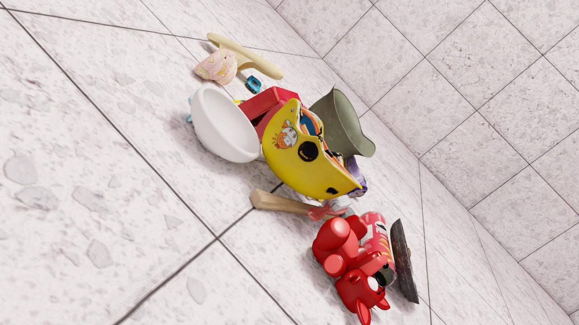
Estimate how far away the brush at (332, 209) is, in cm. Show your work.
Edge pixels: (307, 215), (352, 201)
Real size across the line of sight ~ 10.2 cm
Size in the image = sqrt((352 - 307)**2 + (215 - 201)**2) = 47 px
Focal length ~ 420 px
Distance = focal length * real size / size in the image = 420 * 10.2 / 47 = 91.1 cm
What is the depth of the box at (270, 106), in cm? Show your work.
Edge pixels: (251, 122), (297, 93)
Real size across the line of sight ~ 14.2 cm
Size in the image = sqrt((297 - 251)**2 + (122 - 93)**2) = 54 px
Distance = focal length * real size / size in the image = 420 * 14.2 / 54 = 110.4 cm
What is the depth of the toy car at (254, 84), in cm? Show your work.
Edge pixels: (247, 79), (260, 90)
Real size across the line of sight ~ 5.4 cm
Size in the image = sqrt((260 - 247)**2 + (90 - 79)**2) = 17 px
Distance = focal length * real size / size in the image = 420 * 5.4 / 17 = 133.4 cm
